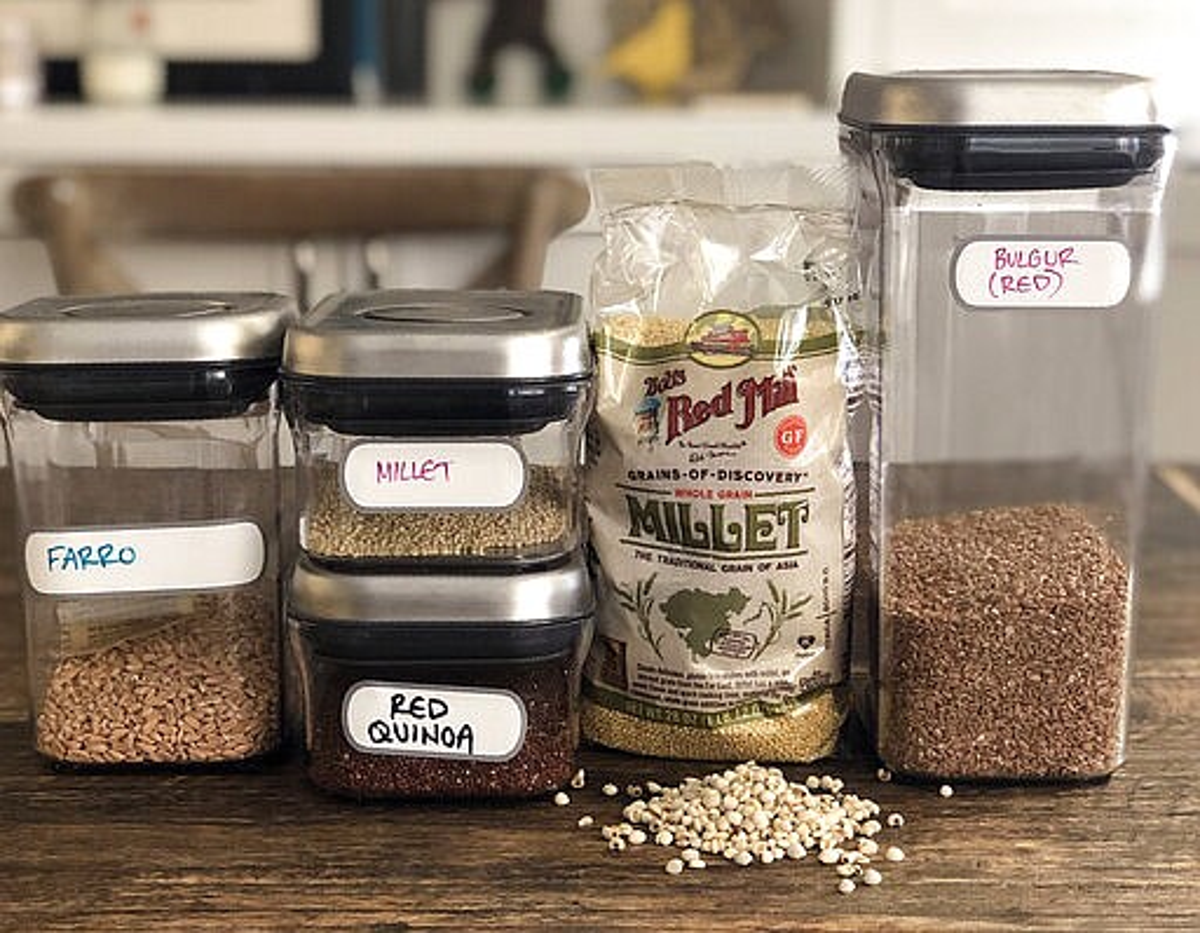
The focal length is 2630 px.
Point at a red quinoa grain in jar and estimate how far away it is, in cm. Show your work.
Position in the image: (441, 678)
Opposite edges: (301, 680), (577, 678)
Apparent span = √((577 − 301)² + (680 − 678)²) = 276 px
Physical span ≈ 9.4 cm
Distance = focal length × physical span / apparent span = 2630 × 9.4 / 276 = 89.6 cm
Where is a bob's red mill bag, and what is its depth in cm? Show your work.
Position in the image: (720, 465)
Opposite edges: (720, 169), (720, 756)
Apparent span = 756 − 169 = 587 px
Physical span ≈ 20.9 cm
Distance = focal length × physical span / apparent span = 2630 × 20.9 / 587 = 93.6 cm
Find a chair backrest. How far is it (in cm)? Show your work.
Position in the image: (289, 214)
Opposite edges: (17, 214), (584, 209)
Apparent span = √((584 − 17)² + (214 − 209)²) = 567 px
Physical span ≈ 38.4 cm
Distance = focal length × physical span / apparent span = 2630 × 38.4 / 567 = 178.1 cm
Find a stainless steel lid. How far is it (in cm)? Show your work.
Position in the image: (999, 99)
Opposite edges: (842, 99), (1154, 101)
Apparent span = √((1154 − 842)² + (101 − 99)²) = 312 px
Physical span ≈ 10.6 cm
Distance = focal length × physical span / apparent span = 2630 × 10.6 / 312 = 89.4 cm
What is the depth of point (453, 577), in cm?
89.0
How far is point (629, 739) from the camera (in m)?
0.95
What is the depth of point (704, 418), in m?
0.93
